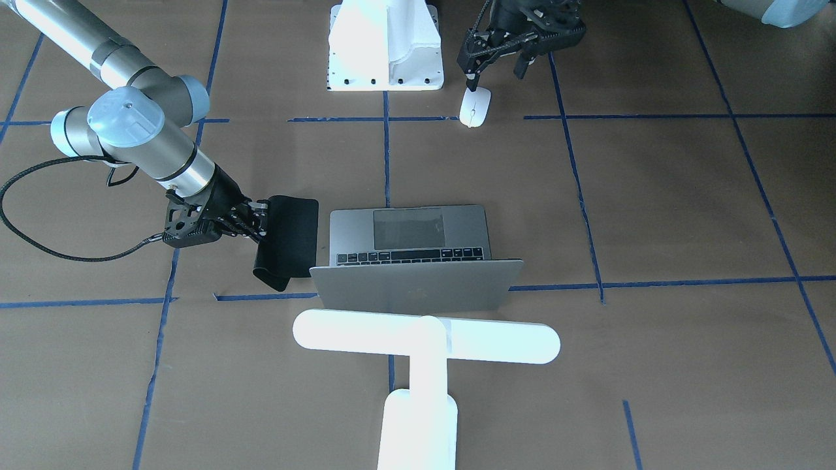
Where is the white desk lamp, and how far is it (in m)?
(419, 425), 0.421 m
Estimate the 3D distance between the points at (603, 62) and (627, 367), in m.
0.72
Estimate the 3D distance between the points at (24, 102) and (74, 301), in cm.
49.0
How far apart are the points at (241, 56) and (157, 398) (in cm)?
75.9
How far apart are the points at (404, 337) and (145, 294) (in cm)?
59.5
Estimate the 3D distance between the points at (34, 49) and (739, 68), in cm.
166.8
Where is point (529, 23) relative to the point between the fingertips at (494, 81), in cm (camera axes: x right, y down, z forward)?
2.5, -3.2, -13.2
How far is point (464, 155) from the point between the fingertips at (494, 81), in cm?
24.3
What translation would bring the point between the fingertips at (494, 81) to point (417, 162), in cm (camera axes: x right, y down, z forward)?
-12.7, 9.7, 21.8
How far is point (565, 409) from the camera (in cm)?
76.4
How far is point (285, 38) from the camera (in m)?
1.08
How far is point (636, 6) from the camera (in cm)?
118.5
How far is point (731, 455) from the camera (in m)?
0.75
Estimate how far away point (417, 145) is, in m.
0.97
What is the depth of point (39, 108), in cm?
96.6
